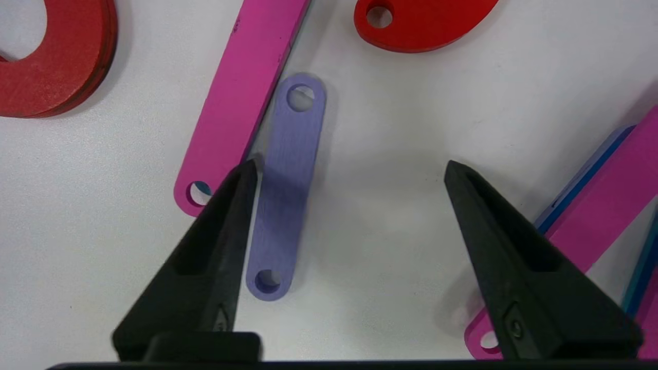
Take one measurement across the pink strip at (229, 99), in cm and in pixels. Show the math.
Physical size ~ 2.0 cm
Opposite edges: (209, 91), (263, 113)
Size in the image = sqrt((263 - 209)**2 + (113 - 91)**2) = 58 px
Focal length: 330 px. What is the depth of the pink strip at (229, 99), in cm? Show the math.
Distance from the camera = focal length * physical size / size in the image = 330 * 2.0 / 58 = 11.4 cm
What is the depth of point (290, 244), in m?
0.128
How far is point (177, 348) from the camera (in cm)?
5.8
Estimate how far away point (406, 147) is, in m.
0.129
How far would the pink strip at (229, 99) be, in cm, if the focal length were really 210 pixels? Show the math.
Distance from the camera = focal length * physical size / size in the image = 210 * 2.0 / 58 = 7.2 cm
